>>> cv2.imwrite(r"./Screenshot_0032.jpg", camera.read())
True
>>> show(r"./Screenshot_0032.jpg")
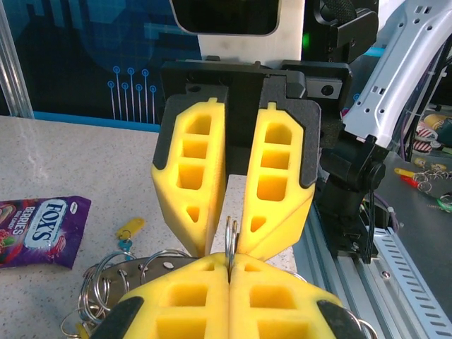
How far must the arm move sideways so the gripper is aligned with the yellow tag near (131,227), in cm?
Left 14.5cm.
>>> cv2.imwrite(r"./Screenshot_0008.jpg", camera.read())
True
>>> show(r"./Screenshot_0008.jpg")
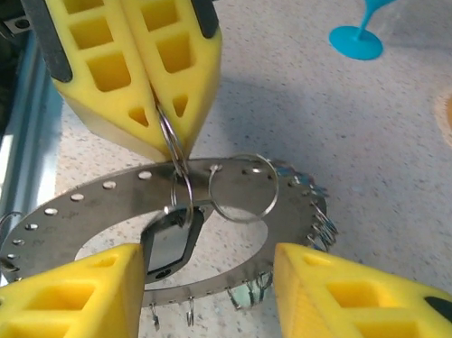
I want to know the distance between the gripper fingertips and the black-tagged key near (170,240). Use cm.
3.8cm.
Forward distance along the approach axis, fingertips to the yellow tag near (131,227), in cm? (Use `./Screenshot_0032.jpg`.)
24.9cm.
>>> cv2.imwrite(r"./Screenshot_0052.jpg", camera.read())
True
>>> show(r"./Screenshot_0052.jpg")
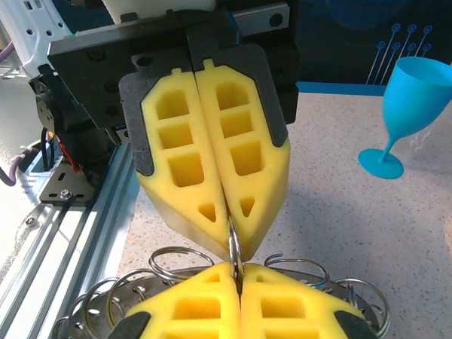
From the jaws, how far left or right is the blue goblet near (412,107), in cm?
Right 22.6cm.
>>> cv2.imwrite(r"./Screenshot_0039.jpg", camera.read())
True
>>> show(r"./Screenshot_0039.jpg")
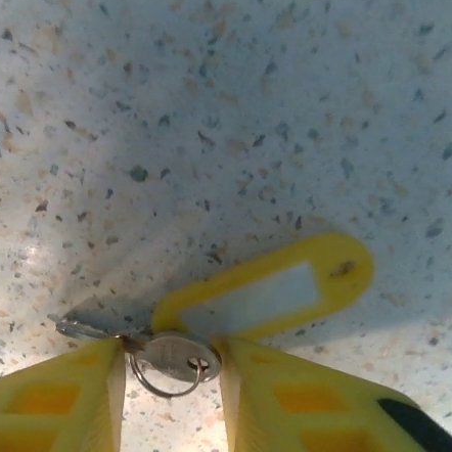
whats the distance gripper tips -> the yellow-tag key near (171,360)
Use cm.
0.1cm.
